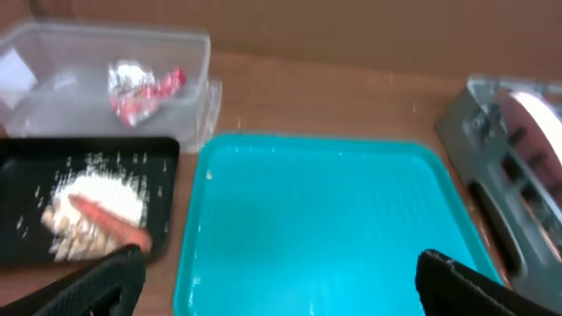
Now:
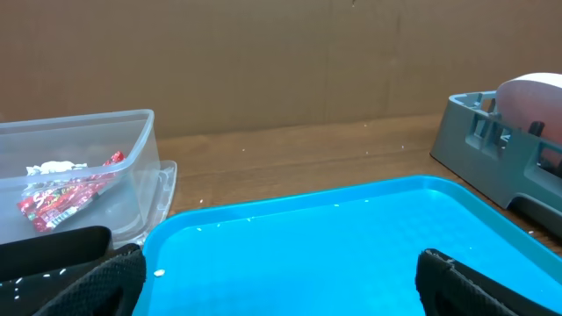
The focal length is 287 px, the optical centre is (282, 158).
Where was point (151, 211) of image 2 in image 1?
[202, 126]
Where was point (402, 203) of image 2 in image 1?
[392, 163]
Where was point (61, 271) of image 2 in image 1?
[144, 160]
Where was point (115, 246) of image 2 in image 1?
[181, 152]
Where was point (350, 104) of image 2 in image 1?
[384, 54]
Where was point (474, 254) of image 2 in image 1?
[424, 213]
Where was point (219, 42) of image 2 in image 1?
out of view
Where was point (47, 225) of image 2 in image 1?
[130, 123]
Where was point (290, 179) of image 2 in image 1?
[311, 120]
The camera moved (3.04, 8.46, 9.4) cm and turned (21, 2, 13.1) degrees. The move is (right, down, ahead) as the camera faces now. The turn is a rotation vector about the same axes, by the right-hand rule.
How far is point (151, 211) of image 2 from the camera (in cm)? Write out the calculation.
Match in image 1: (202, 126)
Lens distortion: small
With the camera's turn undone = (202, 126) rotated by (-21, -2, -13.1) degrees = (195, 254)
Shift in x = 195 - 151 = 44 px
Pixels from centre = 195 - 282 = -87 px
Depth = (focal length * move right - pixels from centre * move ahead) / shift = (287 * 3.04 - (-87) * 9.4) / 44 = (872.48 - (-817.8)) / 44 = 1690.28 / 44 = 38.4 cm
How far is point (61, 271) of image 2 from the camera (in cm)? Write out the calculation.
Match in image 1: (144, 160)
Lens distortion: small
With the camera's turn undone = (144, 160) rotated by (-21, -2, -13.1) degrees = (135, 308)
Shift in x = 135 - 61 = 74 px
Pixels from centre = 135 - 282 = -147 px
Depth = (focal length * move right - pixels from centre * move ahead) / shift = (287 * 3.04 - (-147) * 9.4) / 74 = (872.48 - (-1381.8)) / 74 = 2254.28 / 74 = 30.5 cm
